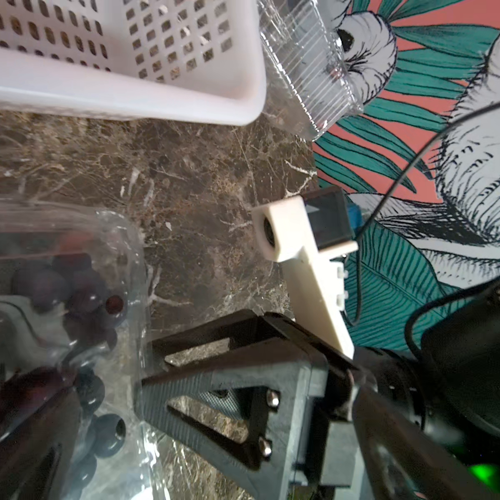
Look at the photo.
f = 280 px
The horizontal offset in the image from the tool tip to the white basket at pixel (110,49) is 7.9 cm to the left.
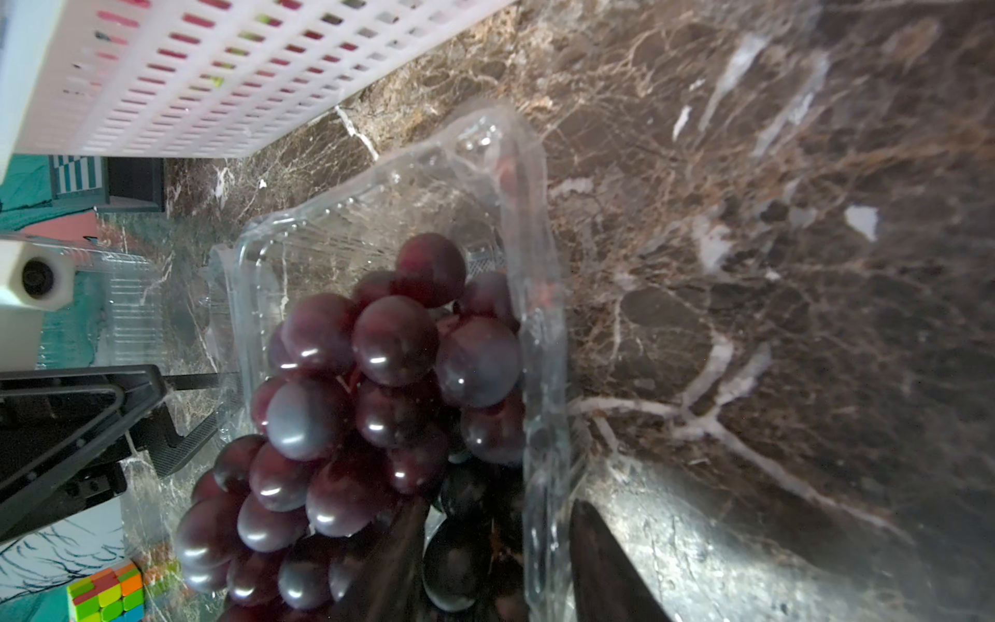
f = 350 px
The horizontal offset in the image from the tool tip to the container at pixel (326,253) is 9.6 cm to the left.
